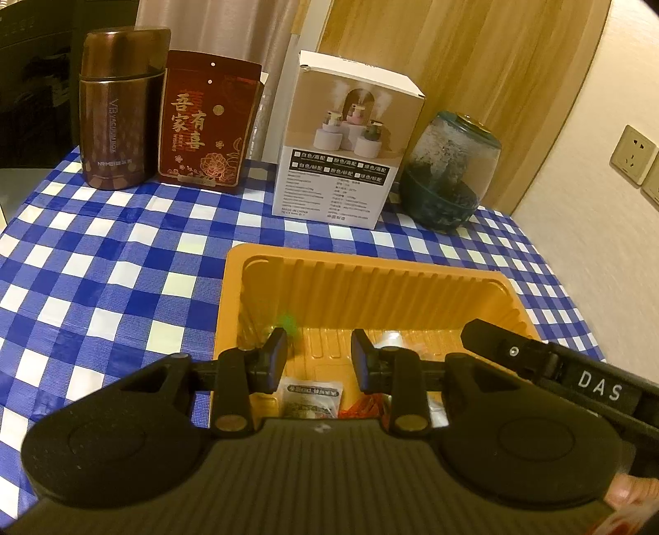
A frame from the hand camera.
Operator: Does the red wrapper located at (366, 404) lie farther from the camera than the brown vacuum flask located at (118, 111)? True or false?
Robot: false
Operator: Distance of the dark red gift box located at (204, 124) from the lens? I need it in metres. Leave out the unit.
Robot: 0.302
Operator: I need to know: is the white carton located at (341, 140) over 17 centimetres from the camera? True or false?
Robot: true
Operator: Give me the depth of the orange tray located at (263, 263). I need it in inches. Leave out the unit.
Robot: 8.9
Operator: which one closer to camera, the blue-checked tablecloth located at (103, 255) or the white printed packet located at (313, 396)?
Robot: white printed packet
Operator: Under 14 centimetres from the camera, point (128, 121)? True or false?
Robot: false
